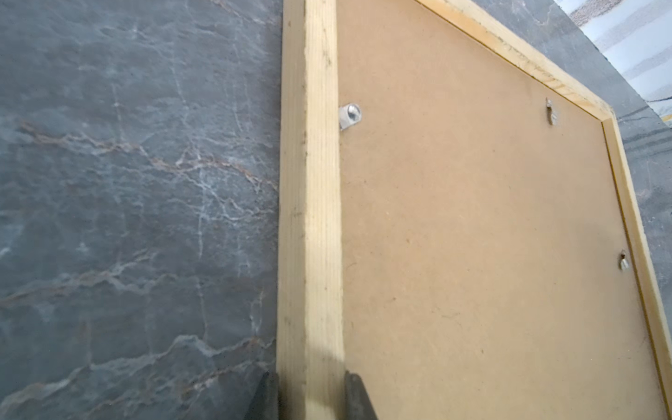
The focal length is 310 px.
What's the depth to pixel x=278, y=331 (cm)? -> It's 10.1cm away.
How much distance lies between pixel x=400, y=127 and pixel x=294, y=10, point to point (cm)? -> Roughly 6.4cm in a straight line.
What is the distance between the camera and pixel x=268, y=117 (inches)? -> I'd say 4.6in.
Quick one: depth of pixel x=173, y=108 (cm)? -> Estimated at 9.8cm.
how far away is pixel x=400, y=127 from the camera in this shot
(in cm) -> That's 14.4cm.
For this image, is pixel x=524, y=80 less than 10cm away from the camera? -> Nope.
